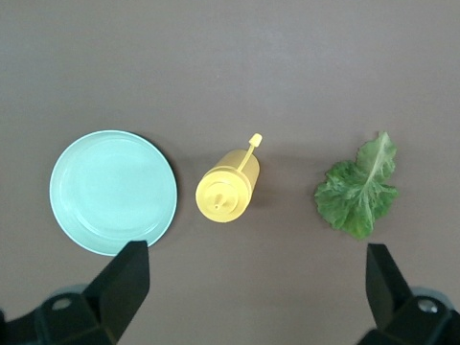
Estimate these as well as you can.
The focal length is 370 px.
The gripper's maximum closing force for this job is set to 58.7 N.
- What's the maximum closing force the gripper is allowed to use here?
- The gripper's maximum closing force is 58.7 N.
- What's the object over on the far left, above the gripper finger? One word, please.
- Plate
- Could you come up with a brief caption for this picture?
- Robot gripper above tabletop items
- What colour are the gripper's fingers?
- Black
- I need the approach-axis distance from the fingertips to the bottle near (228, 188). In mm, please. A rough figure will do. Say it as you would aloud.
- Two hundred fifty-one millimetres.
